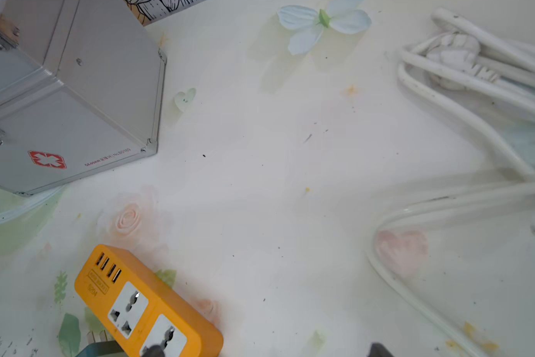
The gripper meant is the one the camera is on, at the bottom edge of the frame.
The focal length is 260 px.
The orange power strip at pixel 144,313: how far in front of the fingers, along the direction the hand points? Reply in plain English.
The fingertips would come level with the orange power strip at pixel 144,313 after a forward move of 97 mm.
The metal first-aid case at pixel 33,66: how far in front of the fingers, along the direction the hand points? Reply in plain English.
The fingertips would come level with the metal first-aid case at pixel 33,66 after a forward move of 176 mm.
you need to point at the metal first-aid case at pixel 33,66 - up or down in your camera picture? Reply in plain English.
In the gripper's camera frame, the direction toward the metal first-aid case at pixel 33,66 is up.
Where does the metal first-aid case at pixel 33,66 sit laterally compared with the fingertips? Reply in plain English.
Taken left-right from the claw, the metal first-aid case at pixel 33,66 is located 193 mm to the left.
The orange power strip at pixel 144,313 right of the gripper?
nope
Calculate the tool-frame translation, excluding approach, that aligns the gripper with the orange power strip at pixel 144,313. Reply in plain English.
Aligning the claw with the orange power strip at pixel 144,313 in gripper coordinates takes 104 mm to the left and 86 mm down.
